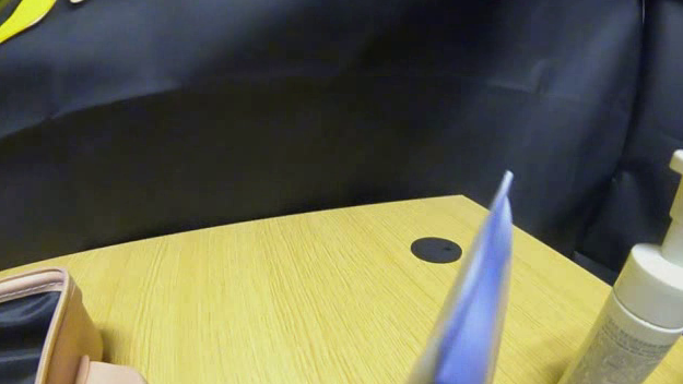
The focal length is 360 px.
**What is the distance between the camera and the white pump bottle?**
approximately 4.0 inches

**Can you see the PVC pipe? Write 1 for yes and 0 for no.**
0

